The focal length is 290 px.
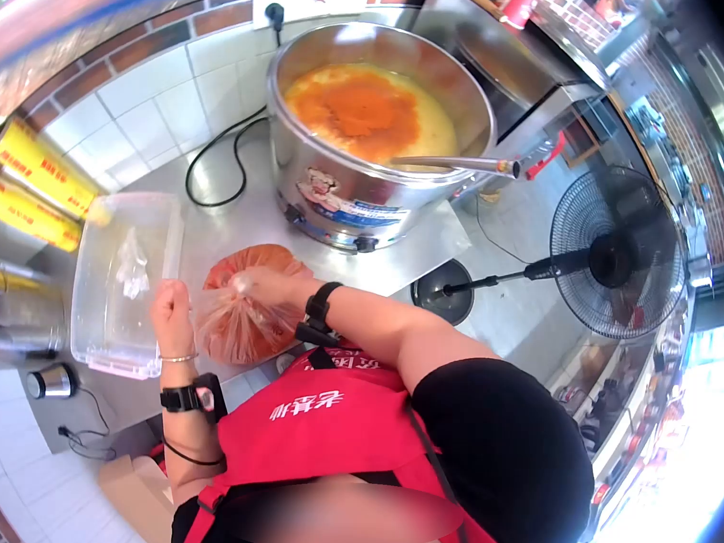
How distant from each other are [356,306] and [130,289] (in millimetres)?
574

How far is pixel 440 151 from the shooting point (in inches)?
23.26

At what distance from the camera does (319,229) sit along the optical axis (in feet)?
2.119

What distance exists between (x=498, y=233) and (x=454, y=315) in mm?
656

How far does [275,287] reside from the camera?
0.447m

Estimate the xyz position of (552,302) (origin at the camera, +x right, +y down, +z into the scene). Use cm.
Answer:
(136.9, 21.8, 176.8)

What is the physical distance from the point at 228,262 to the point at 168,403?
338 millimetres

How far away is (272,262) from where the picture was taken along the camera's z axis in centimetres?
58.6

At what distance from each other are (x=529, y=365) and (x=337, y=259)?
4.938 feet

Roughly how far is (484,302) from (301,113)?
1.536m

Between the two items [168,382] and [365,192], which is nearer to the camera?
[168,382]

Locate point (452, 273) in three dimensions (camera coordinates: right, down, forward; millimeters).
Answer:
(498, 10, 1559)

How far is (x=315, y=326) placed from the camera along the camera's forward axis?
1.473 feet

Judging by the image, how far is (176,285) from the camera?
345 mm

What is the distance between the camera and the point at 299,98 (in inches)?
20.55

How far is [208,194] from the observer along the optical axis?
0.660 meters

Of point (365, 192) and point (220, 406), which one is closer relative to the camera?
point (220, 406)

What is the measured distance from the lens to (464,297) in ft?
5.304

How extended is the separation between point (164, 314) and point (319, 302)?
225mm

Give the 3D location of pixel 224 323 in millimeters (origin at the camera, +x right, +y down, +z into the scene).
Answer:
(-261, 100, 512)
